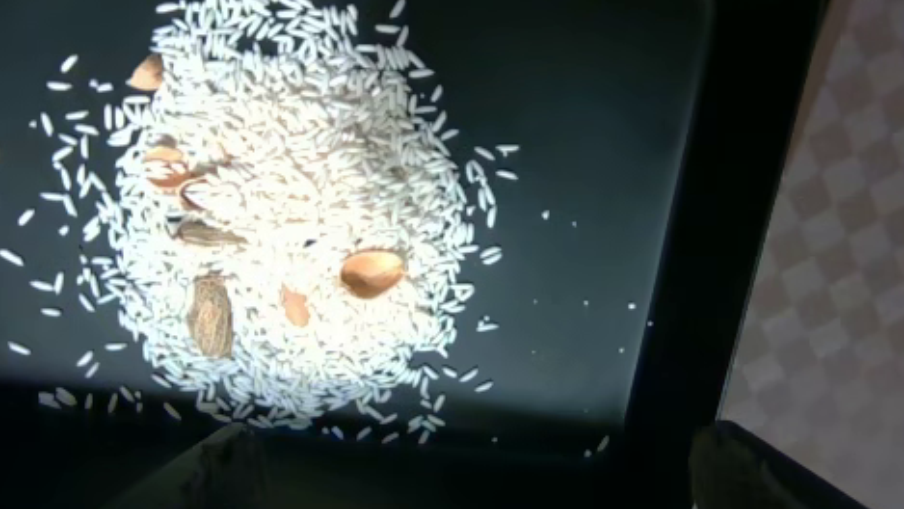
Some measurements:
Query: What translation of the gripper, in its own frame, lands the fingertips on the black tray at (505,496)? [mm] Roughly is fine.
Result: 11 right, 95 down, 75 forward
